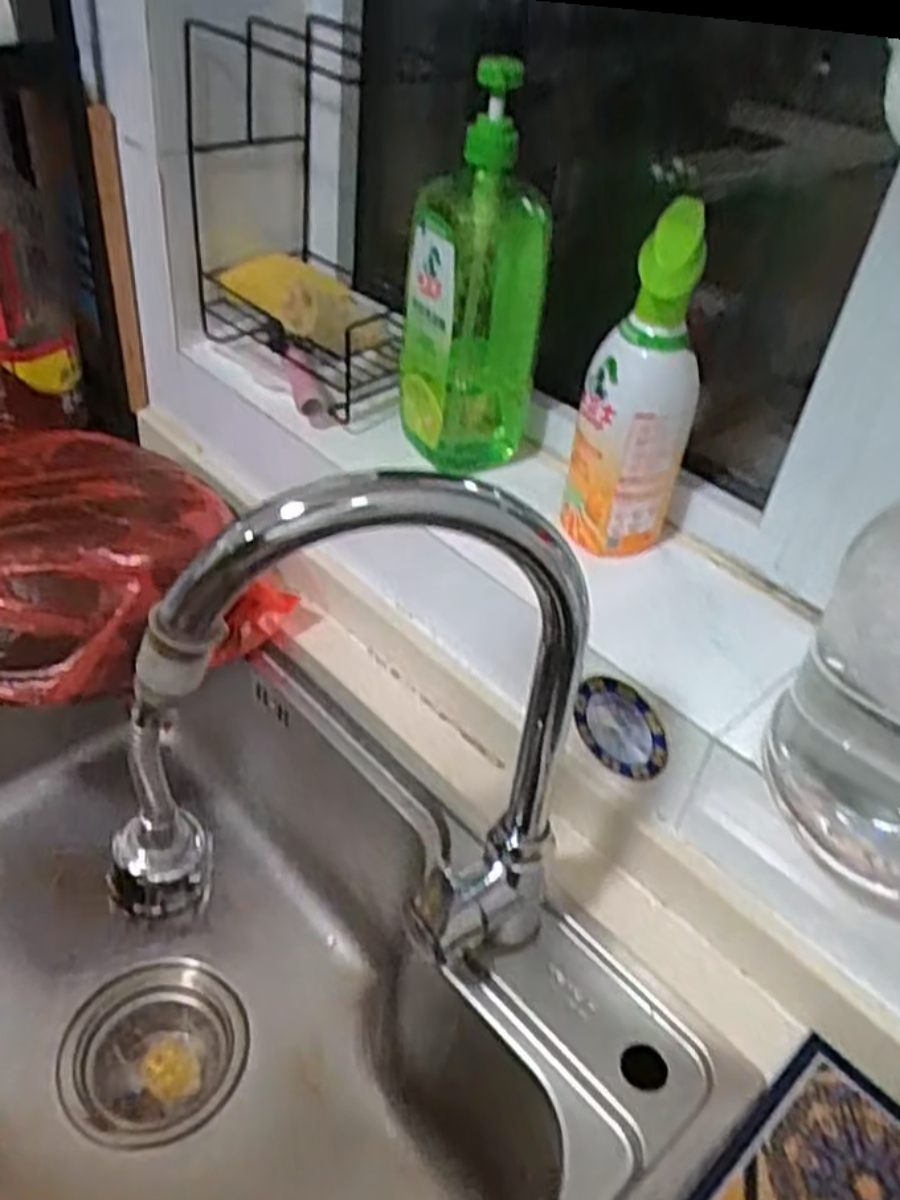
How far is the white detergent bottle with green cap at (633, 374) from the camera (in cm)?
62.6
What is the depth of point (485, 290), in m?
0.672
